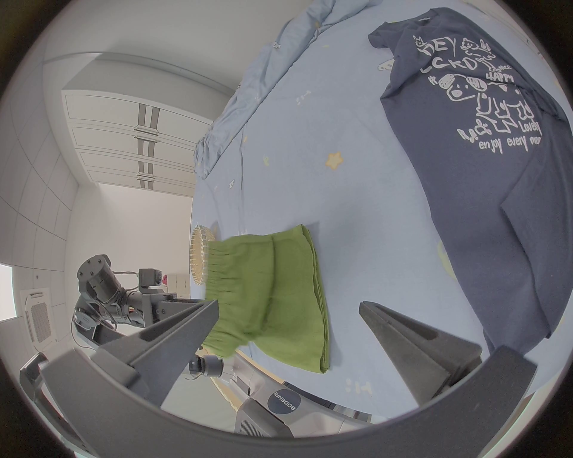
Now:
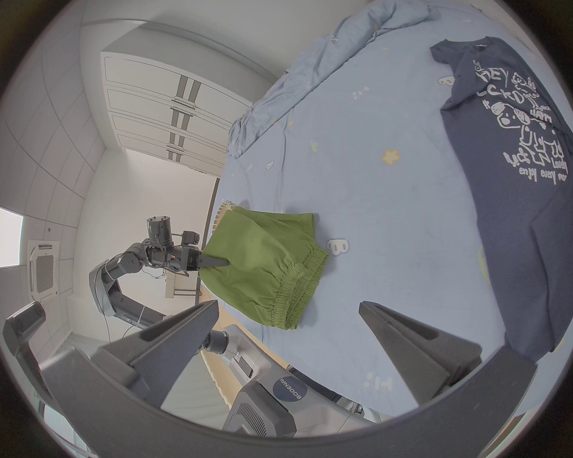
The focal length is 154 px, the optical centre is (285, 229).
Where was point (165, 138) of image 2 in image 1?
[134, 168]
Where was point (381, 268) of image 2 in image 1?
[338, 277]
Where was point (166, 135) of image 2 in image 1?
[135, 164]
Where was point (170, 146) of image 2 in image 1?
[140, 174]
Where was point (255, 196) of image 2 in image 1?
[223, 217]
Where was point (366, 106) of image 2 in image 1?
[308, 111]
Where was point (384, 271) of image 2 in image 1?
[341, 279]
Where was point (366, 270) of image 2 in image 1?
[326, 281]
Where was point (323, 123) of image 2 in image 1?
[272, 135]
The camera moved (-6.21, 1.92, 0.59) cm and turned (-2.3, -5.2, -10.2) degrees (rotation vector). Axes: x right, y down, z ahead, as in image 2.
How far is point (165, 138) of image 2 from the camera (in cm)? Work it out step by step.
In image 1: (134, 168)
Lens distortion: too large to triangulate
Estimated depth ≈ 143.3 cm
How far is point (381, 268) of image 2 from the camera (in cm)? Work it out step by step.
In image 1: (338, 277)
Lens distortion: too large to triangulate
Estimated depth ≈ 21.7 cm
